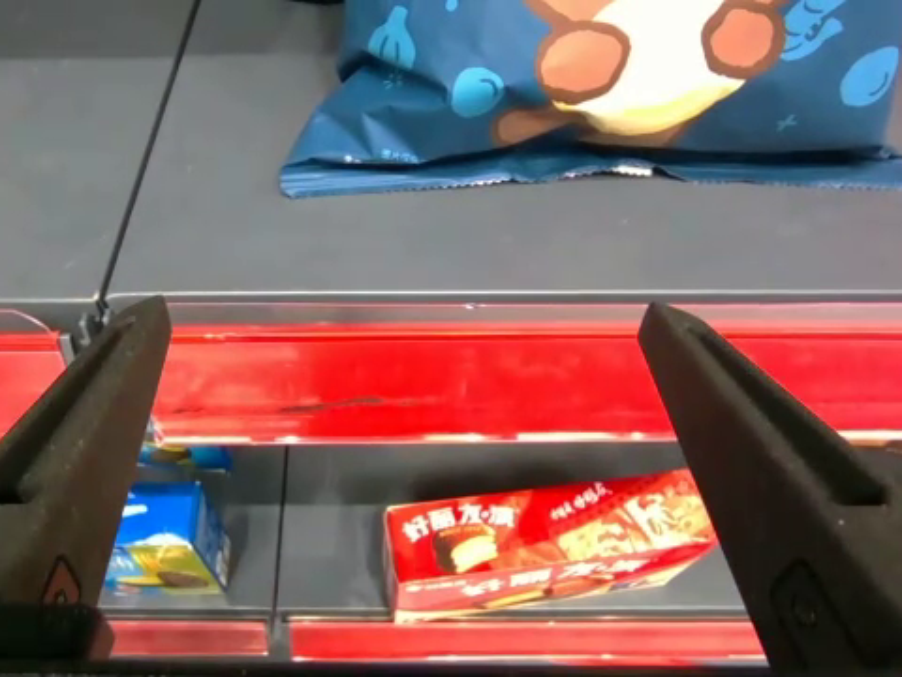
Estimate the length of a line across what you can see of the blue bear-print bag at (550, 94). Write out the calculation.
True size: about 16.7 cm
Endpoints: (328, 98), (894, 89)
Apparent size = sqrt((894 - 328)^2 + (98 - 89)^2) = 566 px
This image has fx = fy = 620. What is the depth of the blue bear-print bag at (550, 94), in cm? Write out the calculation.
Depth = focal length * true size / apparent size = 620 * 16.7 / 566 = 18.3 cm
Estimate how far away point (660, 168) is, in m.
0.207
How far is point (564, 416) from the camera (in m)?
0.190
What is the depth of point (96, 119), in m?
0.235
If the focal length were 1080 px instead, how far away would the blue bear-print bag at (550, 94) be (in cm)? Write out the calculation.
Depth = focal length * true size / apparent size = 1080 * 16.7 / 566 = 31.9 cm
